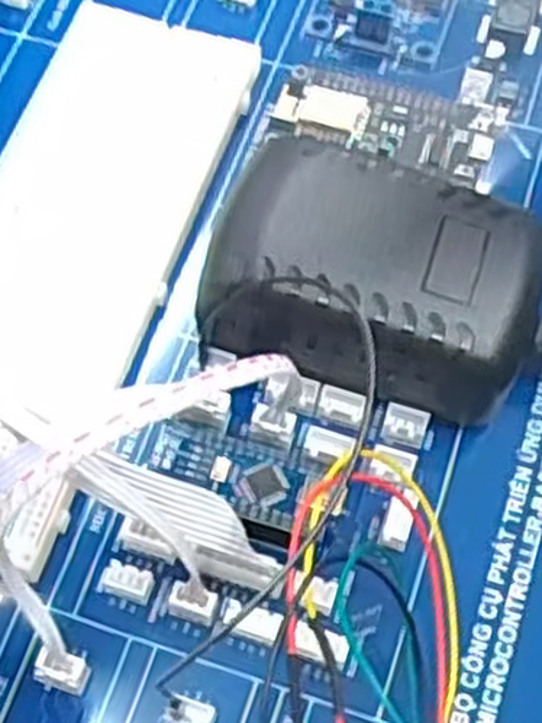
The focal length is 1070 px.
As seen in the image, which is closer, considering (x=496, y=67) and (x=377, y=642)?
(x=377, y=642)

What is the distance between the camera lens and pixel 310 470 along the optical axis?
0.818 ft

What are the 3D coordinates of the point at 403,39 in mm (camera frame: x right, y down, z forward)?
(38, -93, 328)

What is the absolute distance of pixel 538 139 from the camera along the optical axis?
0.312 metres

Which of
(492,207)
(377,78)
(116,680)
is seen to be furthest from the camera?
(377,78)

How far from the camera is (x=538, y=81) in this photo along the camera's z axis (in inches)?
12.75

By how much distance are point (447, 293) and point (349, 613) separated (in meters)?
0.077

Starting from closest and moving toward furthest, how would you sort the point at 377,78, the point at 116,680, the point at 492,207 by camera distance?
the point at 116,680 → the point at 492,207 → the point at 377,78

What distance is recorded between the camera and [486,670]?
0.240 metres

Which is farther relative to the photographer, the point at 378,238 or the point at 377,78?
the point at 377,78

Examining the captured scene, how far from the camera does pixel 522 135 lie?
313 millimetres

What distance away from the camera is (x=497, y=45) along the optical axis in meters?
0.324

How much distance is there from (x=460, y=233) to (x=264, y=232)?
45 mm

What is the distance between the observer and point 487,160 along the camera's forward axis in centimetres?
29.1

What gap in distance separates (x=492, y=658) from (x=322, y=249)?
101 mm

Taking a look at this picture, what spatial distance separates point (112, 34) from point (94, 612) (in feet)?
0.554

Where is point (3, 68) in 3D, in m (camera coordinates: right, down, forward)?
(-0.078, -0.085, 0.321)

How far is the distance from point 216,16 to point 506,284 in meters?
0.138

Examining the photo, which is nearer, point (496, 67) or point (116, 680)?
point (116, 680)

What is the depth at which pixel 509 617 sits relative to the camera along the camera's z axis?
0.809 ft

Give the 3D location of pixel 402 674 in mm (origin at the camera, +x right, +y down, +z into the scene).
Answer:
(30, 71, 238)

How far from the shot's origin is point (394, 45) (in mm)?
327

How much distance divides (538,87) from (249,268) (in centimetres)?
12.4
